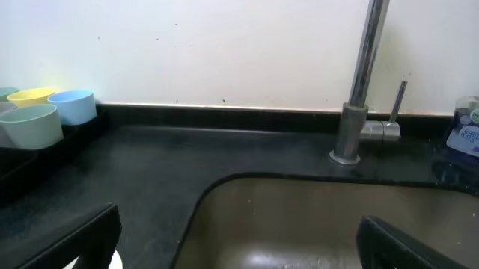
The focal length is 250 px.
how far forward along the approach axis is the tap seen at [359, 89] relative to the finger tips
Give it in centimeters. Roughly is fine. Don't use digits.
Answer: Twenty-eight centimetres
